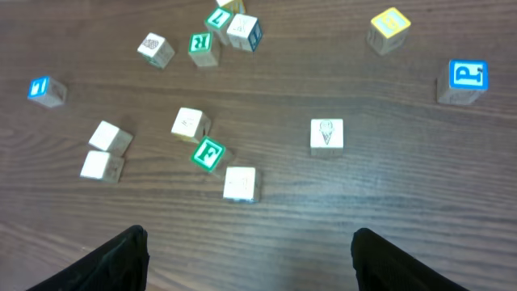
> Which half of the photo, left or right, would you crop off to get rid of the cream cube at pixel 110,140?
Left
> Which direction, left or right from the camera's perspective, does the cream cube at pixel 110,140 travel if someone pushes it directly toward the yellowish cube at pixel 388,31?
Right
